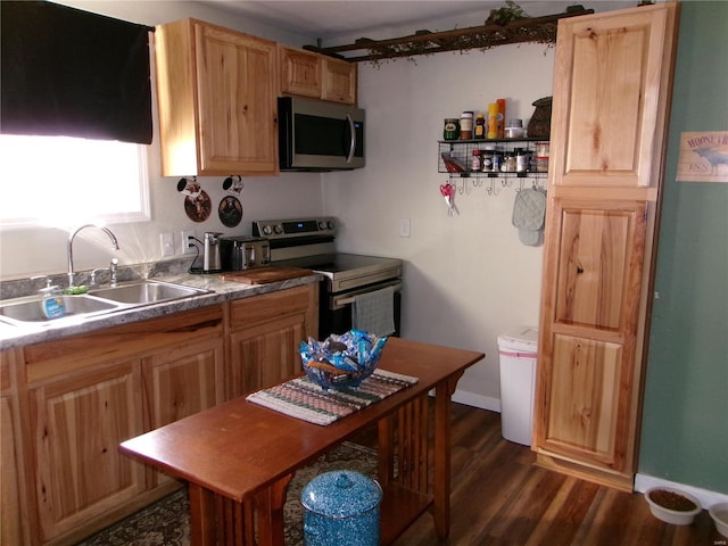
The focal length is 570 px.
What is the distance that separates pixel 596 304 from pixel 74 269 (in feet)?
8.01

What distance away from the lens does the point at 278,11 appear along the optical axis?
3.27 metres

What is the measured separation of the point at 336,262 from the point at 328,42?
151 centimetres

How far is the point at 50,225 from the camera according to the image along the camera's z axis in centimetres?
258

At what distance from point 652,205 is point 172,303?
2.09m

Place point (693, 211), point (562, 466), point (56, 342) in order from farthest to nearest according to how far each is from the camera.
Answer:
point (562, 466)
point (693, 211)
point (56, 342)

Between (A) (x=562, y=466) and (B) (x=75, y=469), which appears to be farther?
(A) (x=562, y=466)

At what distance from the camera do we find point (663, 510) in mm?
2408

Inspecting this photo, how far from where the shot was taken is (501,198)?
11.0 feet

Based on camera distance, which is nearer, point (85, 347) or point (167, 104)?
point (85, 347)

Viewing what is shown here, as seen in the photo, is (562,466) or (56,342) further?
(562,466)

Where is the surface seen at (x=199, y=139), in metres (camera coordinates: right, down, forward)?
(-0.82, -0.66, 2.81)

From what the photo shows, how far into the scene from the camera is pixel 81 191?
2.76 metres

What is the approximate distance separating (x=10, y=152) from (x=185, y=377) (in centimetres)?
125

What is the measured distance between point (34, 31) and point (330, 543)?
2.34 m

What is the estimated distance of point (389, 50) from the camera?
3463mm

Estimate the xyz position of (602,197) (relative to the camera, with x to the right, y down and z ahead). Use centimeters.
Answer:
(106, -34, 251)

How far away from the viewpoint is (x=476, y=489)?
2.67 m

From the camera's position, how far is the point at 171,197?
122 inches

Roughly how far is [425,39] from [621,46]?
3.75 ft

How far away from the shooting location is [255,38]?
3025 mm

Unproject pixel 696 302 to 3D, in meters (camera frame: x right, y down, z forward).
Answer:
(1.44, 0.13, 2.45)

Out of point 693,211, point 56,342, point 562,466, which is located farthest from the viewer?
point 562,466
